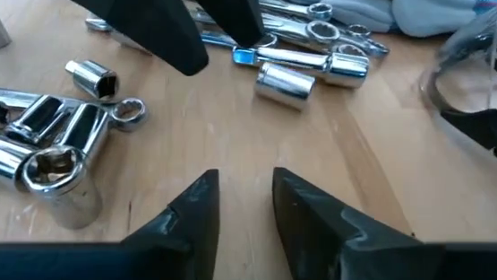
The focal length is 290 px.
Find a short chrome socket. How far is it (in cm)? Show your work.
Pixel: (283, 83)
Endpoints: (257, 75), (309, 94)
Apparent span = √((309 - 257)² + (94 - 75)²) = 55 px
Real span ≈ 2.6 cm
Depth = focal length · real span / apparent span = 290 · 2.6 / 55 = 13.7 cm
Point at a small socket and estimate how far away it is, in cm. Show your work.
Pixel: (93, 77)
Endpoints: (66, 63), (116, 91)
Apparent span = √((116 - 66)² + (91 - 63)²) = 57 px
Real span ≈ 2.8 cm
Depth = focal length · real span / apparent span = 290 · 2.8 / 57 = 14.2 cm
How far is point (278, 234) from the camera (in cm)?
10.4
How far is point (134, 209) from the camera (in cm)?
10.6
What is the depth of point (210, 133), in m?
0.13
